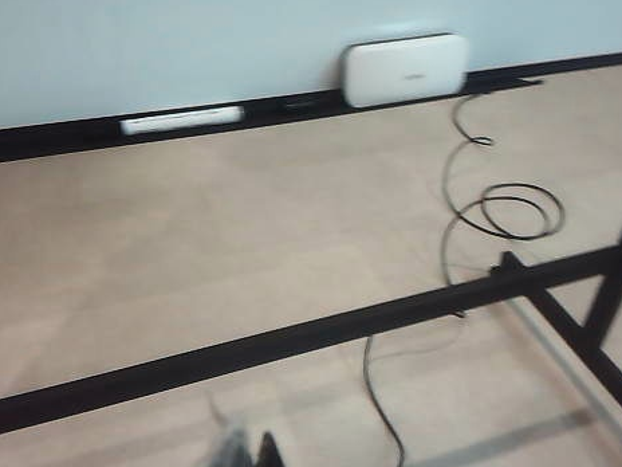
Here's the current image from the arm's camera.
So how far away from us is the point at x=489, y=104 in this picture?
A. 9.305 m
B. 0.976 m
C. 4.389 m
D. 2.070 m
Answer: D
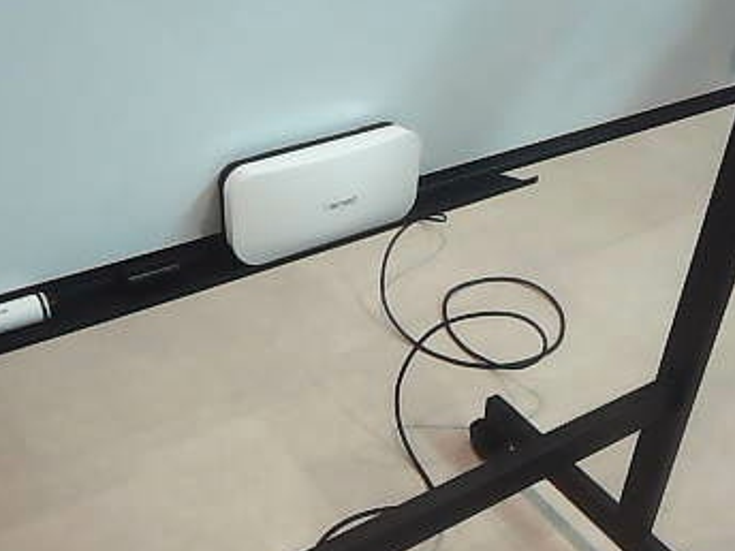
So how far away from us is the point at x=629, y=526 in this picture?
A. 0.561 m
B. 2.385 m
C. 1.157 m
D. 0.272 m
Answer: C
